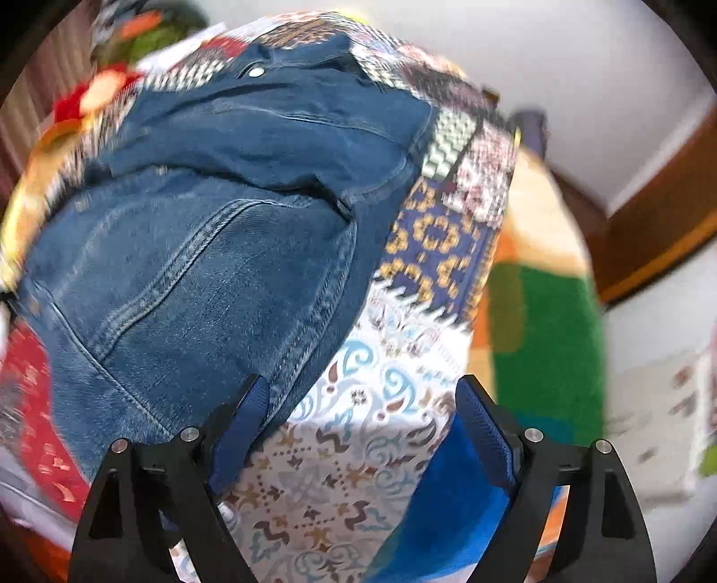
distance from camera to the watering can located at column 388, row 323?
Watering can not visible

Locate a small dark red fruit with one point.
Not in view

Is the spot at pixel column 358, row 319 nearer the camera than the patchwork bedspread located at column 358, row 448, or is it the reverse?
The patchwork bedspread located at column 358, row 448

